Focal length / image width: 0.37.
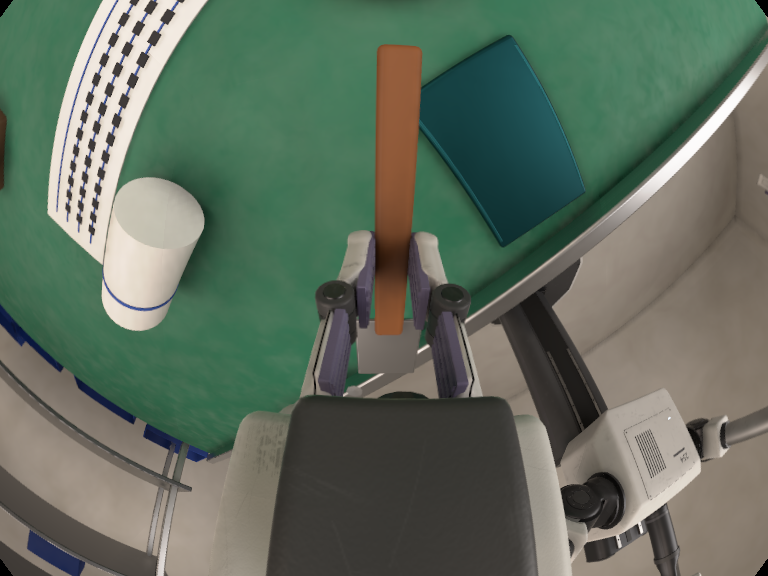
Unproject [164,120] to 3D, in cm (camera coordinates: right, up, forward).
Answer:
(-20.9, 15.9, 17.8)

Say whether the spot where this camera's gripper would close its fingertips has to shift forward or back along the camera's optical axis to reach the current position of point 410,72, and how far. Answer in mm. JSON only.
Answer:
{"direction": "back", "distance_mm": 48}

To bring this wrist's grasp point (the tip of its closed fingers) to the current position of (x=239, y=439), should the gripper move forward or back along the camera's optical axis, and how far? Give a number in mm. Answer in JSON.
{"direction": "back", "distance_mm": 88}

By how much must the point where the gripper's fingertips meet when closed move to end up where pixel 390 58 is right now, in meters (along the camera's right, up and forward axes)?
(-0.001, 0.079, -0.052)

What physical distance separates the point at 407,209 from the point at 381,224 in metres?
0.014

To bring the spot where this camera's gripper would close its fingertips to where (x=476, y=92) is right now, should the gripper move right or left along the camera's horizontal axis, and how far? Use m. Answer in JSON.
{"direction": "right", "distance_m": 0.071}

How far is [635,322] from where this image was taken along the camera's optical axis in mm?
1604

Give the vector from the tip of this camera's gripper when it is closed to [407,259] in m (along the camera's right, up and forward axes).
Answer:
(0.008, 0.005, 0.008)

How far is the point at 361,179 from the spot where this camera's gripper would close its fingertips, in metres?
0.136

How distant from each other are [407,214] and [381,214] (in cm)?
1.2

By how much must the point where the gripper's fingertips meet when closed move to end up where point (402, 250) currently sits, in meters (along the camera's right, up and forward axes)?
(0.005, 0.009, 0.004)

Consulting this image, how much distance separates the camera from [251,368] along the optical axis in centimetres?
40.9

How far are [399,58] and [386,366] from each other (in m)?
0.193

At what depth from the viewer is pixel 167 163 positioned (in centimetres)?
20.5

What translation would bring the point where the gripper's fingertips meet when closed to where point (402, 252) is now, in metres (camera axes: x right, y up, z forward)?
(0.005, 0.008, 0.005)

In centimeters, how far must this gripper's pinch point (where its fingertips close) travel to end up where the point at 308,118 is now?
16.1

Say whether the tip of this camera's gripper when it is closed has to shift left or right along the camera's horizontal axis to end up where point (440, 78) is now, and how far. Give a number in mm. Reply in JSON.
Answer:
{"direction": "right", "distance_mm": 40}

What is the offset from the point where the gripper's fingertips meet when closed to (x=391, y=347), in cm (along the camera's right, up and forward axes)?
(0.1, -5.1, 5.8)

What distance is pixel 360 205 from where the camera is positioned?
10.01 inches

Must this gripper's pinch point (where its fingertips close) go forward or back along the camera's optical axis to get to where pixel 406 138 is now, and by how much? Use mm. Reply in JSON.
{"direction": "back", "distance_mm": 30}
